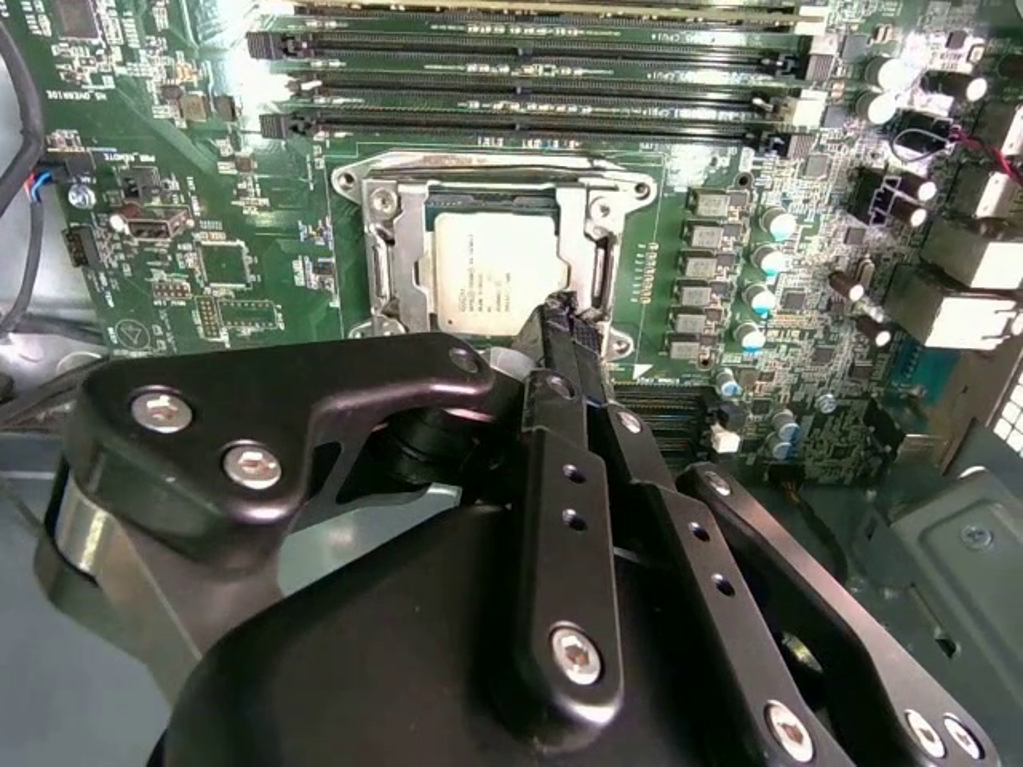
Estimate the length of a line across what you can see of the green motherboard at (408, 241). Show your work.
Actual span ≈ 28.5 cm
Opposite edges: (67, 241), (924, 241)
Span in the image = 924 - 67 = 857 px
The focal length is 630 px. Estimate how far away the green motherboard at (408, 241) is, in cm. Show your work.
Depth = focal length × actual span / span in the image = 630 × 28.5 / 857 = 21.0 cm
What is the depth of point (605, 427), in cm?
12.3
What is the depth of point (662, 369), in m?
0.235
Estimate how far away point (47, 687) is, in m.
0.179
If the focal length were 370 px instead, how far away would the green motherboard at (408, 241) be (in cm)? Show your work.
Depth = focal length × actual span / span in the image = 370 × 28.5 / 857 = 12.3 cm
